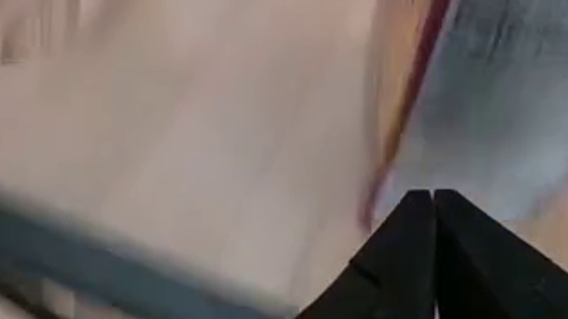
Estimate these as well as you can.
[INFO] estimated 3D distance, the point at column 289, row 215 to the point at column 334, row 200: 13 mm.
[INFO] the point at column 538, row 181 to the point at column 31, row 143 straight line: 135 mm.
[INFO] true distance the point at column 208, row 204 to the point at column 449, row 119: 79 mm.
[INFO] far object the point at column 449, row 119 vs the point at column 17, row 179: The point at column 17, row 179.
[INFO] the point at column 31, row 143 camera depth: 175 mm.
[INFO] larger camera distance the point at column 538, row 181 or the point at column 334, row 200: The point at column 334, row 200.
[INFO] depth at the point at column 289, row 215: 161 mm.
